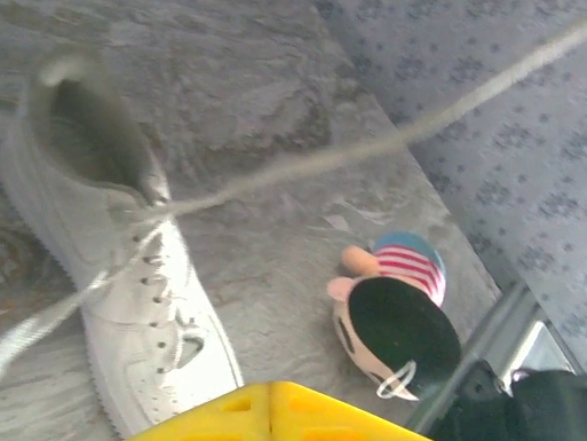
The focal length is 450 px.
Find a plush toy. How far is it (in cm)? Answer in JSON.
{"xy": [395, 331], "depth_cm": 36.6}
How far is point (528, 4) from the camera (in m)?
0.569
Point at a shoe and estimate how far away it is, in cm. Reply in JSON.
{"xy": [74, 121], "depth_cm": 31.5}
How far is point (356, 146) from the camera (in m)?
0.585
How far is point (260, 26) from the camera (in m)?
0.575
